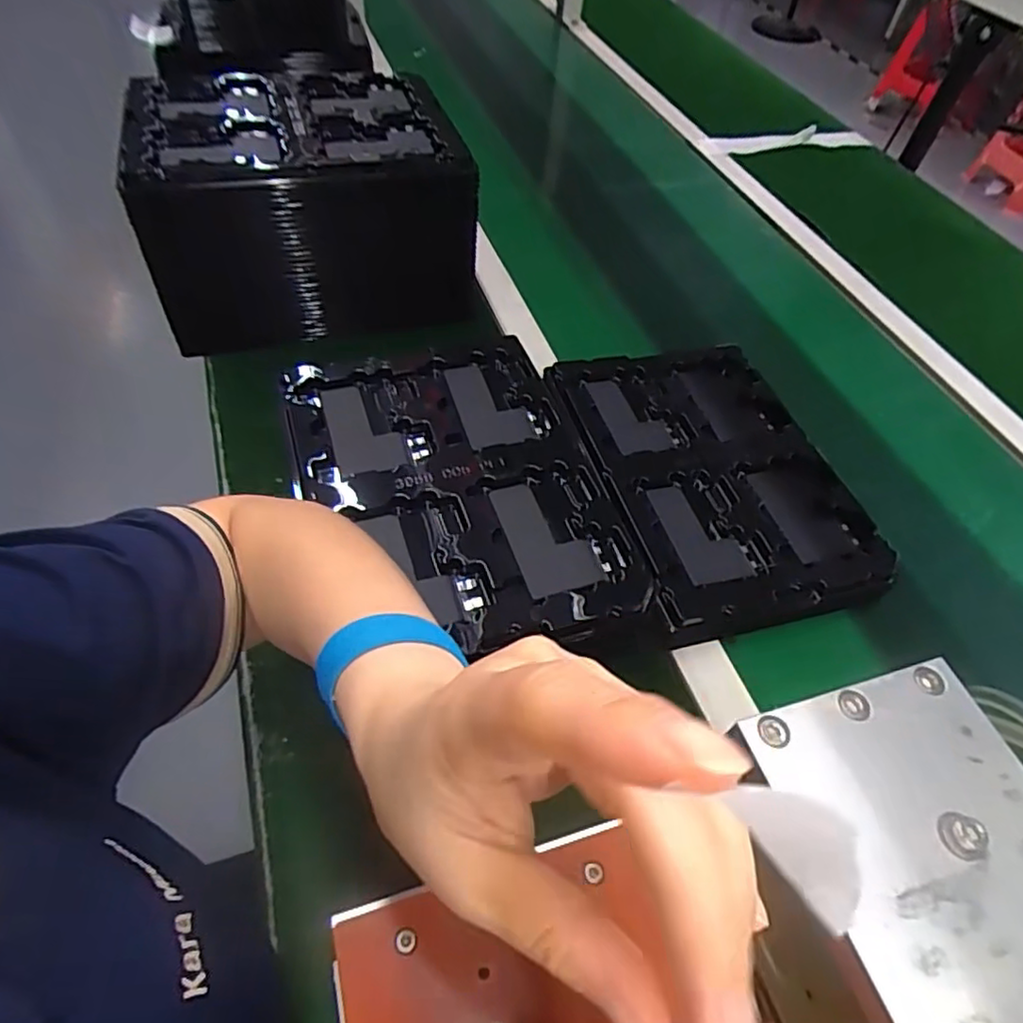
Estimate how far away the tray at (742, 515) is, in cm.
56.9
